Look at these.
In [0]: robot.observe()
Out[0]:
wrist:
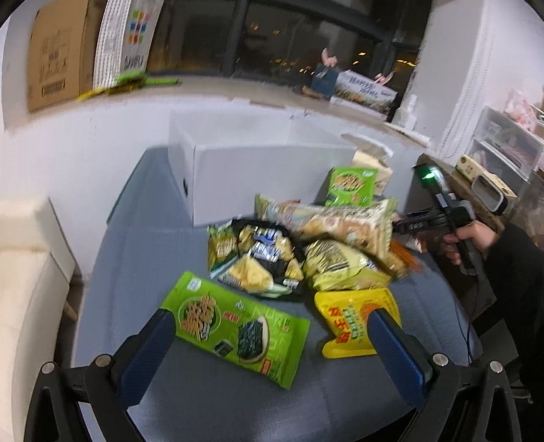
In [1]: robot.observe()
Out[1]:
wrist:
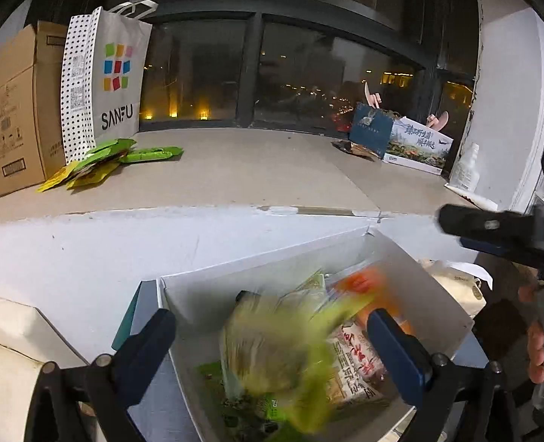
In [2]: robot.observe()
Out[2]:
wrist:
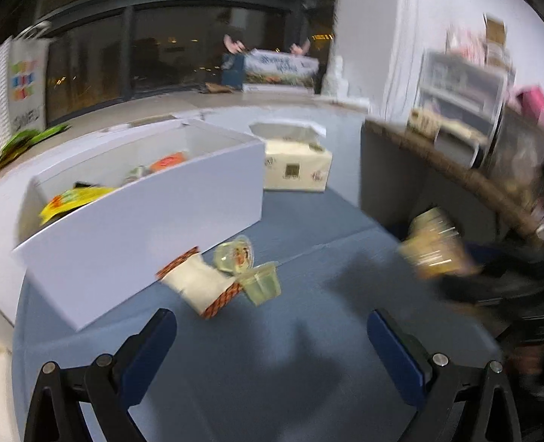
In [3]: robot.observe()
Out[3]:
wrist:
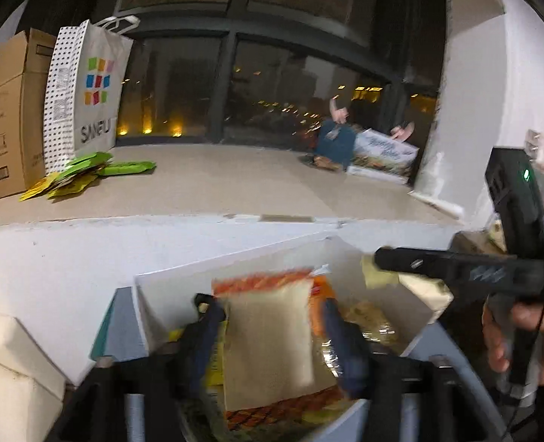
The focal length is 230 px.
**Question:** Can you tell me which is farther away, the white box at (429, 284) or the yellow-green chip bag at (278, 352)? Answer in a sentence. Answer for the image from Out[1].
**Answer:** Comparing the white box at (429, 284) with the yellow-green chip bag at (278, 352), the object at greater depth is the white box.

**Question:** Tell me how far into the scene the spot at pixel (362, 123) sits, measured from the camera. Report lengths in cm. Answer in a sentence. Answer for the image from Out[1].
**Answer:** The image puts the spot at pixel (362, 123) at a depth of 69.3 cm.

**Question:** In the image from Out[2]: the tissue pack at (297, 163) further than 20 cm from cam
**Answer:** Yes

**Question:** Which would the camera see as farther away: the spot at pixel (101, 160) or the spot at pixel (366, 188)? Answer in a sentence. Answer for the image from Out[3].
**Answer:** Comparing how far the spot at pixel (101, 160) and the spot at pixel (366, 188) are from the camera, the farther is the spot at pixel (366, 188).

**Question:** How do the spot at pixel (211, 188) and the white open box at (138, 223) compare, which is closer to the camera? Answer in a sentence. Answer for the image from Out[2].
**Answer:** Of the two, the spot at pixel (211, 188) and the white open box at (138, 223), the one nearest the camera is the white open box at (138, 223).

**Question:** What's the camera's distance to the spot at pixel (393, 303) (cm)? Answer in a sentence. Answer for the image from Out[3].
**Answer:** The distance between the lens and the spot at pixel (393, 303) is 26.2 cm.

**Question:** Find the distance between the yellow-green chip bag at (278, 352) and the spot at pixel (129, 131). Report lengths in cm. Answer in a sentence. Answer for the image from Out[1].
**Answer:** A straight line from the yellow-green chip bag at (278, 352) to the spot at pixel (129, 131) would be 72.6 cm long.

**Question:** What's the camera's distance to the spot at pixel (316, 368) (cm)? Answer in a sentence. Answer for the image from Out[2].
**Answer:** The image puts the spot at pixel (316, 368) at a depth of 17.1 cm.

